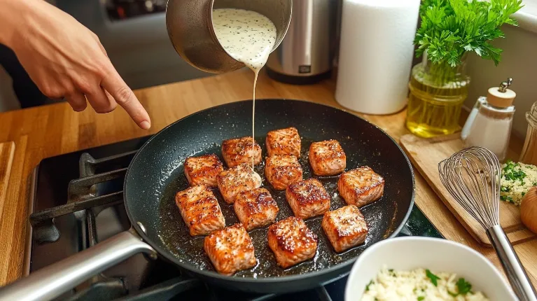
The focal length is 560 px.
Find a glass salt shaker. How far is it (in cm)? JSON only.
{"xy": [491, 120], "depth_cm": 85.3}
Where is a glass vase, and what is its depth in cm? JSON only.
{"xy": [436, 98], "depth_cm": 91.9}
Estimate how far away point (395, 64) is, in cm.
97.1
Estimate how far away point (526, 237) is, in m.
0.751
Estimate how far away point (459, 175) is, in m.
0.810
